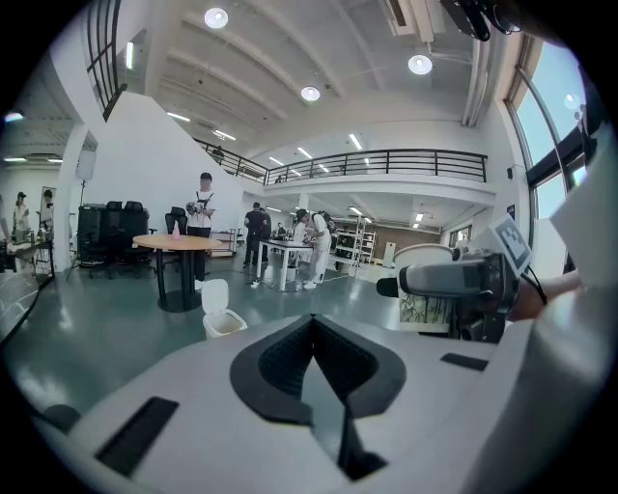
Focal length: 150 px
Tell me how far into the scene the spot at (197,339) sits, measured from the camera.
Answer: 3 feet
Does the spot at (309,280) appear closer to the camera than the spot at (387,151) in this picture? Yes or no?
Answer: yes
I want to know how far the spot at (352,288) is from the camera.
Answer: 9 feet
